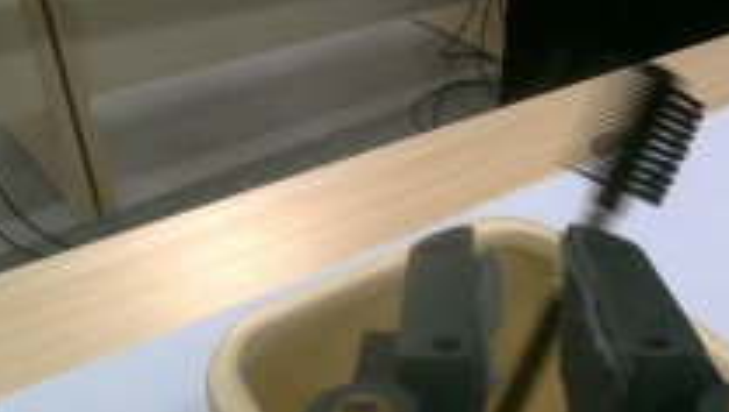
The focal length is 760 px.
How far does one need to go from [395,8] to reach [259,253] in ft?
4.779

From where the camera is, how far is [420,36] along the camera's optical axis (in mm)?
1936

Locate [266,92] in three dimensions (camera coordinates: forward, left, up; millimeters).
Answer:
(1674, 204, 242)

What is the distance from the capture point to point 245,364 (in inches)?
5.10

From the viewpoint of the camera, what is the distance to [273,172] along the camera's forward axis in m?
1.698

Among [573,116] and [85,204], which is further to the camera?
[85,204]

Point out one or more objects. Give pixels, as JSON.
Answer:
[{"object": "thin comb brush", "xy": [633, 148]}]

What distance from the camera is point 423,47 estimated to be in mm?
1953

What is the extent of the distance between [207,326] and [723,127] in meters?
0.315

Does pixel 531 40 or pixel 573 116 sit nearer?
pixel 573 116

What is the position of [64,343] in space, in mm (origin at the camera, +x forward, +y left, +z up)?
(314, 119, -55)

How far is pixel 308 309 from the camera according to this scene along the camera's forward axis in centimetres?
14.1

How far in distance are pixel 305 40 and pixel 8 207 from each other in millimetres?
648

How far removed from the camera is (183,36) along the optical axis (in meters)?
1.454

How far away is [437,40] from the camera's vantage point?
1978 mm

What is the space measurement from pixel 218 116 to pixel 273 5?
0.260 m

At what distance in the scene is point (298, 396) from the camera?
0.147 metres

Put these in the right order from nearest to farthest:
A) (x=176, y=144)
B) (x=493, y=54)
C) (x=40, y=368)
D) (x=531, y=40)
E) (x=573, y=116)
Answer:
1. (x=40, y=368)
2. (x=573, y=116)
3. (x=531, y=40)
4. (x=176, y=144)
5. (x=493, y=54)
